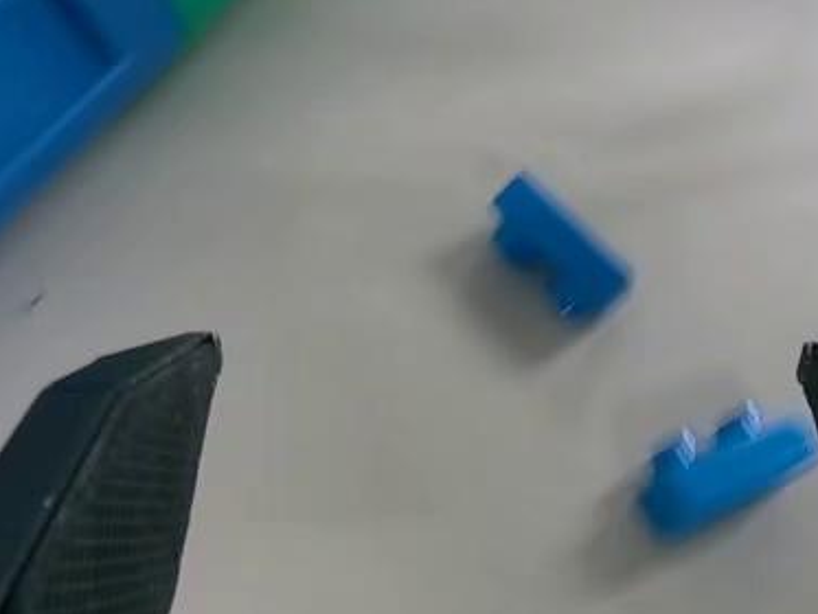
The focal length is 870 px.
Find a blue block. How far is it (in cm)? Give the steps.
Position in the image: (542, 240)
Edge pixels: (498, 194), (608, 304)
Size in the image = √((608 − 498)² + (304 − 194)²) = 156 px
Physical size ≈ 3.2 cm
Distance from the camera = focal length × physical size / size in the image = 870 × 3.2 / 156 = 17.8 cm
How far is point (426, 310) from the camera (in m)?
0.17
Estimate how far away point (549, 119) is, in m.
0.21
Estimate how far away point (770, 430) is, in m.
0.16
